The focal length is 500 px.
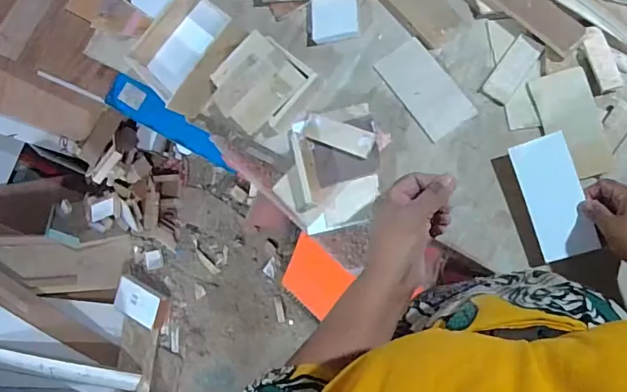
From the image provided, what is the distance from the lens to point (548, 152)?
503mm

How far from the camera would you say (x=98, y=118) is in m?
1.393

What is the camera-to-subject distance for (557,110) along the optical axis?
53.7cm

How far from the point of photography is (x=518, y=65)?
56.6cm

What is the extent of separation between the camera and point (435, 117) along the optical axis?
1.957ft

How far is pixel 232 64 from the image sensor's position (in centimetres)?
67.3

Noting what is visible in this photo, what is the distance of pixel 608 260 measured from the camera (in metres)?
0.492

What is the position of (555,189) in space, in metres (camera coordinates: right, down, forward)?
(0.256, -0.012, 0.496)

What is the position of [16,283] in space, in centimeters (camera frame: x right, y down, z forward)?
(-97.6, 21.7, 139.8)

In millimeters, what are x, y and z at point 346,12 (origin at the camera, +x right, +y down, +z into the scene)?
(32, -245, 639)

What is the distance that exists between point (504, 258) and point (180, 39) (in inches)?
22.61

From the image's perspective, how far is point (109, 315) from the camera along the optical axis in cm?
157.3

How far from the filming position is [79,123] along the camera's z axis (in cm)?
139.5
